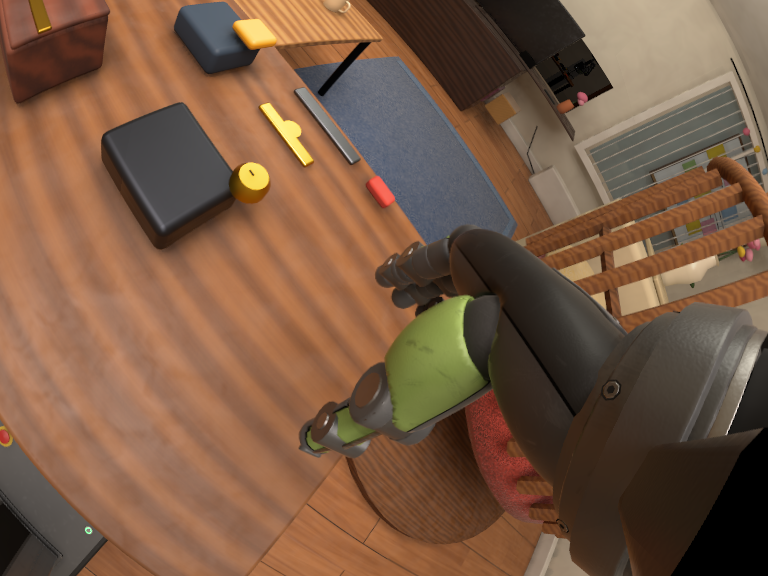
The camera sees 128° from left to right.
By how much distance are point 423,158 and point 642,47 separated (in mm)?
2649

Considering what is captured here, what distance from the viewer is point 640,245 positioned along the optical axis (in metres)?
1.641

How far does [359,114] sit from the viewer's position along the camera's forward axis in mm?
1773

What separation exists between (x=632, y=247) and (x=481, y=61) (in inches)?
75.17

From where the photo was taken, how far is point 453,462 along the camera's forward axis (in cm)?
140.6

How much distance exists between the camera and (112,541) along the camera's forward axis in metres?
0.183

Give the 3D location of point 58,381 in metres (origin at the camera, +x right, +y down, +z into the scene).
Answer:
(-0.292, 0.084, 0.202)

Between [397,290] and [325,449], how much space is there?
109mm

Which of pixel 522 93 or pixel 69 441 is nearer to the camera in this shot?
pixel 69 441

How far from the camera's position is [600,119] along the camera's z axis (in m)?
2.718

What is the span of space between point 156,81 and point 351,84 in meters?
1.769

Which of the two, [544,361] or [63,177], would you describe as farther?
[63,177]

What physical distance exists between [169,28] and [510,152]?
11.175 ft

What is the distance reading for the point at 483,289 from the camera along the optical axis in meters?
0.097

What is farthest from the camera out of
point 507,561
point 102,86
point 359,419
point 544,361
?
point 507,561

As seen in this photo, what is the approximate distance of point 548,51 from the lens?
223.6cm

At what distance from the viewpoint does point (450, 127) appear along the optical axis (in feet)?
7.942

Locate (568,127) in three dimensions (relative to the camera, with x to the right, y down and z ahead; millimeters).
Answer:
(1657, -1441, 2547)

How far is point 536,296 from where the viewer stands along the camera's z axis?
0.256 ft

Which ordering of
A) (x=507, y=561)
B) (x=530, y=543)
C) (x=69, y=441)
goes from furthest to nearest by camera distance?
(x=530, y=543) → (x=507, y=561) → (x=69, y=441)

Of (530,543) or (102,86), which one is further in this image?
(530,543)

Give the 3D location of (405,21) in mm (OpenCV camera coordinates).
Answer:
(188, -2332, 2373)

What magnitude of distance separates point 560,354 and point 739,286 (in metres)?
0.788
